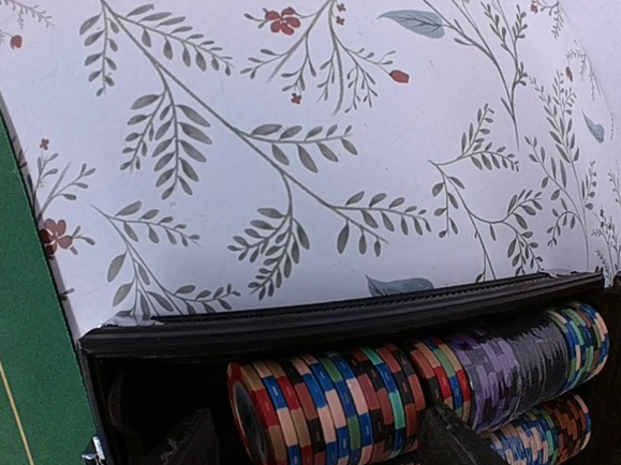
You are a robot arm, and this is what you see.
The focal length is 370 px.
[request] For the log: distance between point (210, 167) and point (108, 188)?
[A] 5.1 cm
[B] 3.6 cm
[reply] B
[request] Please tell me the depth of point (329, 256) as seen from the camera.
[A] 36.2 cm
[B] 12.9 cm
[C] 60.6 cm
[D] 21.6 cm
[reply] B
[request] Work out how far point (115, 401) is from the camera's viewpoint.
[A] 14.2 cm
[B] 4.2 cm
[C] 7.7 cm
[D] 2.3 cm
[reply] C
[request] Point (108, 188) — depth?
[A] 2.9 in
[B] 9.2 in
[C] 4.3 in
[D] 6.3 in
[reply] C
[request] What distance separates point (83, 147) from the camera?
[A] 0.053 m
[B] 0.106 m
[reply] B
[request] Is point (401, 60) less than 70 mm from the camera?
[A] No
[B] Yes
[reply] A
